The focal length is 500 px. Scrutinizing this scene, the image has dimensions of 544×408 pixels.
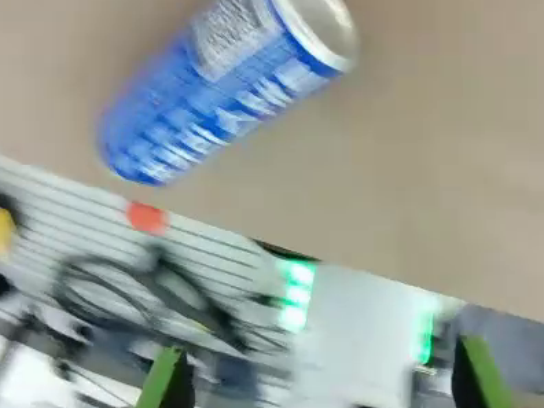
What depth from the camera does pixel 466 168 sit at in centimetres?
26.4

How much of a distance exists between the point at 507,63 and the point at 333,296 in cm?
32.9

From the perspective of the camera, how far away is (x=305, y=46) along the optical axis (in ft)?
0.559

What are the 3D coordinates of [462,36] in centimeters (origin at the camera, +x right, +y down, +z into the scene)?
(8.7, -7.7, 20.7)

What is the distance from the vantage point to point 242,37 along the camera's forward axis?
0.179m

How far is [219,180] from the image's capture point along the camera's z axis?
31.5 cm

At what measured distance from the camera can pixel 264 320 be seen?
2.242 feet

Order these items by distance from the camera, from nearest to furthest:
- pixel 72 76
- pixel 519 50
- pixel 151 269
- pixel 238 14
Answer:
pixel 238 14
pixel 519 50
pixel 72 76
pixel 151 269

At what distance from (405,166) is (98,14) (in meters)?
0.188

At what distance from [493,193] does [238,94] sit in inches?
6.68

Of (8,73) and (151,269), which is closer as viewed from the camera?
(8,73)

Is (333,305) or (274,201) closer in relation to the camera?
(274,201)

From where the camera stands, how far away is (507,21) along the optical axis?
7.67 inches

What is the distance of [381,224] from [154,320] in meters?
0.552

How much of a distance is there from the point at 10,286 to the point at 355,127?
81.1 centimetres

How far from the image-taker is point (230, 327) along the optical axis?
69.5 cm

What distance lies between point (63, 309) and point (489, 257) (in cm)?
75.7

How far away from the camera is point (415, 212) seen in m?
0.300

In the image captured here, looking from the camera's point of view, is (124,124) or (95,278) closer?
(124,124)

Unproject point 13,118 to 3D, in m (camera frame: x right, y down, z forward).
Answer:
(-0.180, -0.059, 0.309)

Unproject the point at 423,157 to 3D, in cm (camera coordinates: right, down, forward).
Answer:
(8.4, -2.6, 26.6)

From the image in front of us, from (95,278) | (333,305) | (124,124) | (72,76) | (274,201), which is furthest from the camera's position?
(95,278)

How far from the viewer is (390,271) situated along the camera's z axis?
350 mm
